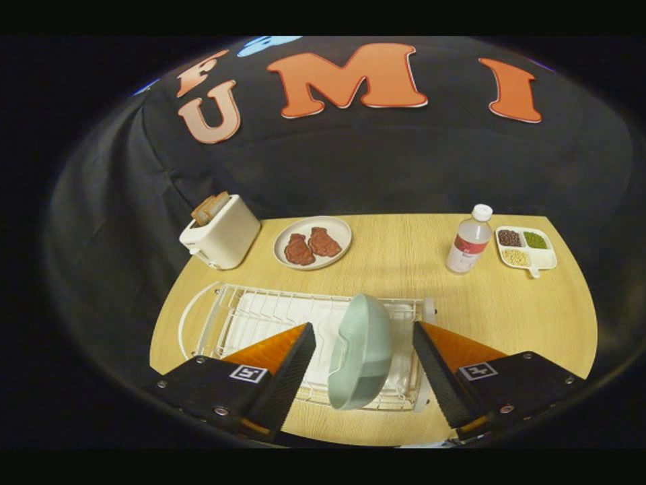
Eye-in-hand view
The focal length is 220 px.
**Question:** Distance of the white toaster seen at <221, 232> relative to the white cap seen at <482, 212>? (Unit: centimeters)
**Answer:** Close to 54.0 centimetres.

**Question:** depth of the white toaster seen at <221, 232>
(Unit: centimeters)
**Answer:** The depth is 50.3 centimetres.

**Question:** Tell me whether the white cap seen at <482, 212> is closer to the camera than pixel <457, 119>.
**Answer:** yes

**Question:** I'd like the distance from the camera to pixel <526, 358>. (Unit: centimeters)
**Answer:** It's 5.2 centimetres away.

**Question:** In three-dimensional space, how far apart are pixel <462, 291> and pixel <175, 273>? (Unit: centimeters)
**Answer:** Just about 103.0 centimetres.

